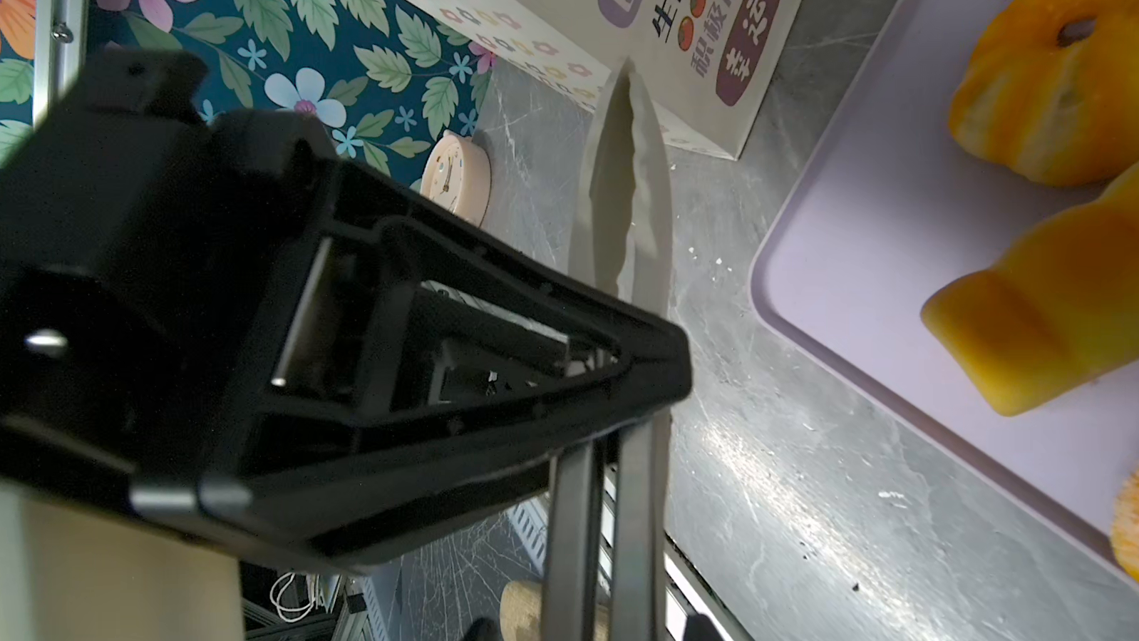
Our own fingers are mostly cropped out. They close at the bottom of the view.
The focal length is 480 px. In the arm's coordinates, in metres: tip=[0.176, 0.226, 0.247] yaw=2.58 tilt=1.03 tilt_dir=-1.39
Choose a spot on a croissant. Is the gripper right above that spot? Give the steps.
Croissant: pixel (1090, 306)
Spot straight below the gripper: (580, 637)
Offset right in the picture ≈ 0.078 m
Offset up in the picture ≈ 0.080 m
Picture right, in the arm's axes = (cos(yaw), sin(yaw)) = (cos(2.58), sin(2.58)) = (-0.846, 0.533)
Picture up, in the arm's axes = (-sin(yaw), cos(yaw)) = (-0.533, -0.846)
Move = offset right * picture right + offset up * picture up = 0.078 * (-0.846, 0.533) + 0.080 * (-0.533, -0.846) = (-0.109, -0.026) m
Target = tip + move = (0.176, 0.226) + (-0.109, -0.026) = (0.067, 0.200) m
Length of the move = sqrt((-0.109)^2 + (-0.026)^2) = 0.112 m
Lined up (within 0.02 m)? 0.112 >= 0.02, so no
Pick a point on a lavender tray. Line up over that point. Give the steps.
Lavender tray: pixel (854, 247)
Spot straight below the gripper: (580, 637)
Offset right in the picture ≈ -0.011 m (as if seen from straight overhead; perspective puts the point's pixel right of the landing spot)
Offset up in the picture ≈ 0.150 m
Picture right, in the arm's axes = (cos(yaw), sin(yaw)) = (cos(2.58), sin(2.58)) = (-0.846, 0.533)
Picture up, in the arm's axes = (-sin(yaw), cos(yaw)) = (-0.533, -0.846)
Move = offset right * picture right + offset up * picture up = -0.011 * (-0.846, 0.533) + 0.150 * (-0.533, -0.846) = (-0.071, -0.133) m
Target = tip + move = (0.176, 0.226) + (-0.071, -0.133) = (0.105, 0.093) m
Length of the move = sqrt((-0.071)^2 + (-0.133)^2) = 0.151 m
Lined up before moving (within 0.02 m)? 0.151 >= 0.02, so no
